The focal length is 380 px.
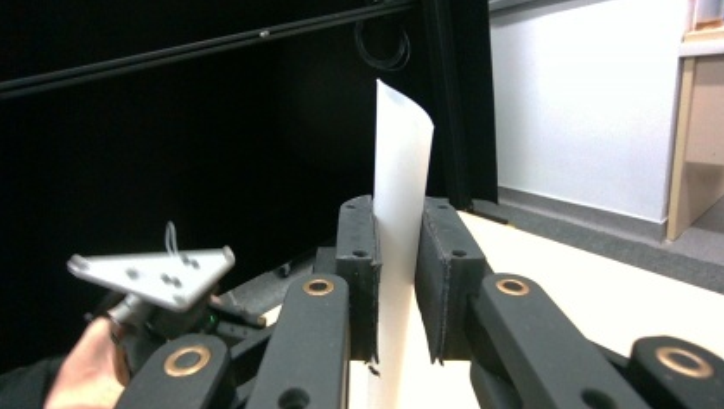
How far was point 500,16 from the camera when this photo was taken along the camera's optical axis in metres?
1.622

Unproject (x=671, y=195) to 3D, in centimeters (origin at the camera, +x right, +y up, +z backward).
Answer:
(111.2, 3.1, -133.8)

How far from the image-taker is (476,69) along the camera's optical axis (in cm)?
152.6

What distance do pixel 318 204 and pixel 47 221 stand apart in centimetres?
96.6

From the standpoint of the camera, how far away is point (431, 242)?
0.084m

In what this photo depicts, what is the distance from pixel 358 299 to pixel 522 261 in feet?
1.766

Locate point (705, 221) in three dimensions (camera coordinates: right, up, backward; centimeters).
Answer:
(134.6, -6.8, -145.9)

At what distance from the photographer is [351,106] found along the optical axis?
1644 mm

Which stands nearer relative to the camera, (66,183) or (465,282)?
(465,282)

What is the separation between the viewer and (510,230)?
0.636 metres

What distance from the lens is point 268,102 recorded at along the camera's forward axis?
145.2 cm

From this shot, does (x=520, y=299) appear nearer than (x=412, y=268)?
Yes

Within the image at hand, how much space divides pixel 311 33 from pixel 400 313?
154.6 centimetres

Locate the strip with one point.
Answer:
[400, 144]

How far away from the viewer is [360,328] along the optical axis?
7.7 centimetres

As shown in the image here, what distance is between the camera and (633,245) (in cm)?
144.2

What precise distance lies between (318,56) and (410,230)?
1542 mm

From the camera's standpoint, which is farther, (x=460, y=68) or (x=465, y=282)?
(x=460, y=68)
